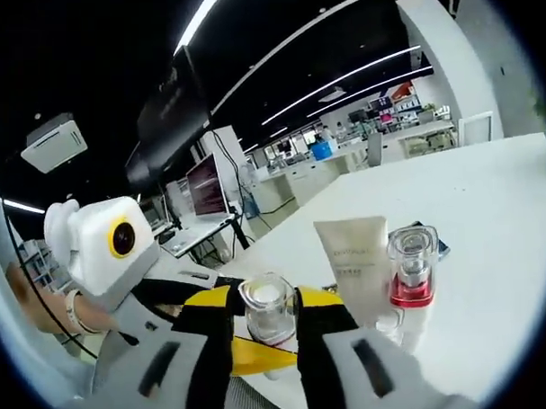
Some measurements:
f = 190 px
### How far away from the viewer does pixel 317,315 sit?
about 7.1cm

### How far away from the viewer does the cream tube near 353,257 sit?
about 13.3cm

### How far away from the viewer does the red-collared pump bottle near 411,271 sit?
about 9.7cm

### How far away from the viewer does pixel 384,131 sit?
about 389.5cm

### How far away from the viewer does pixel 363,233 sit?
about 12.3cm

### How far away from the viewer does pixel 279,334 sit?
about 9.4cm

